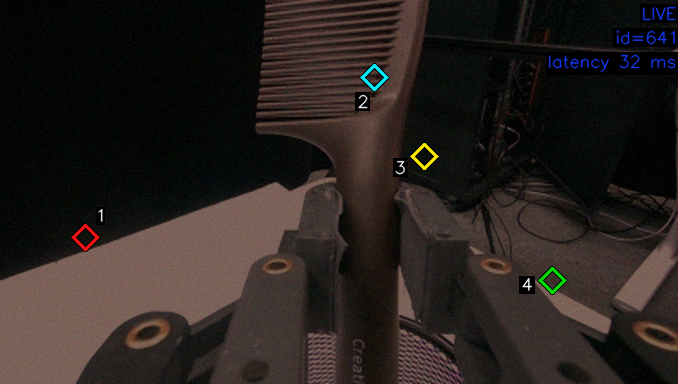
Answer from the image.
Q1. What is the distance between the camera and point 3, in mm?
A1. approx. 1569 millimeters

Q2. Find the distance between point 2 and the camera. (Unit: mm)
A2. approx. 82 millimeters

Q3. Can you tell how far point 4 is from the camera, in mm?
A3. approx. 1151 millimeters

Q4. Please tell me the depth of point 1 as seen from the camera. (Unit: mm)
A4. approx. 396 millimeters

